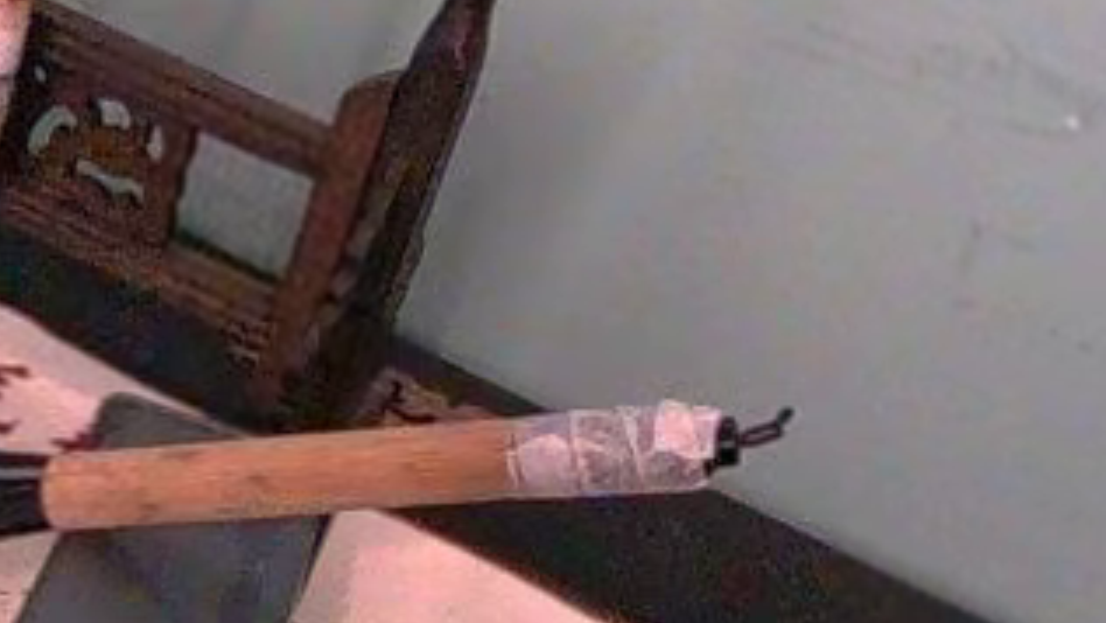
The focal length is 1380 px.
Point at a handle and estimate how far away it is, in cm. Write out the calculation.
Position in the image: (635, 449)
Opposite edges: (42, 487), (723, 444)
Apparent span = √((723 - 42)² + (487 - 444)²) = 682 px
Actual span ≈ 11.4 cm
Depth = focal length · actual span / apparent span = 1380 · 11.4 / 682 = 23.1 cm
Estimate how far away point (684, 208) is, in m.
0.42
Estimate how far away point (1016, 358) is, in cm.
41.2
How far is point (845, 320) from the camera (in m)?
0.42
